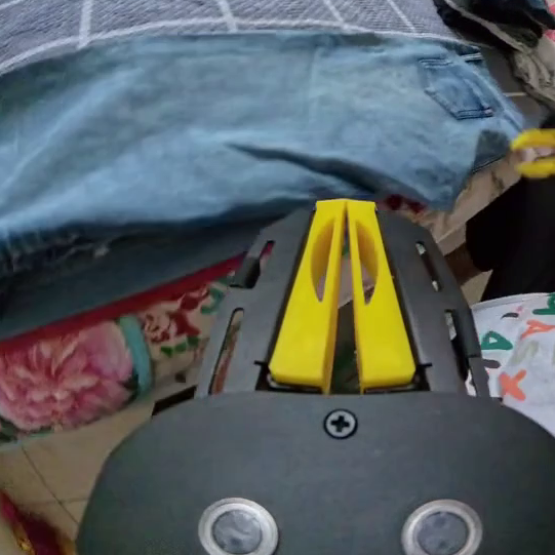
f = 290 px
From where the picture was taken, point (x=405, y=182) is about 23.9 cm away.
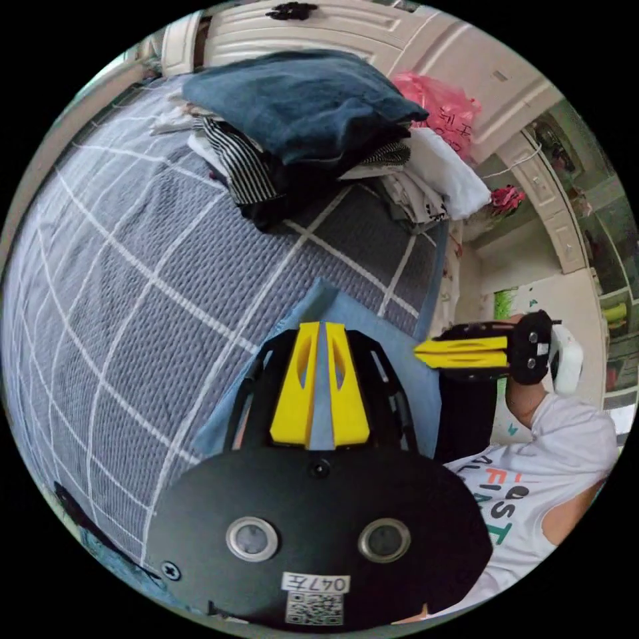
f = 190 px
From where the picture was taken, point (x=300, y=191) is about 19.0 cm away.
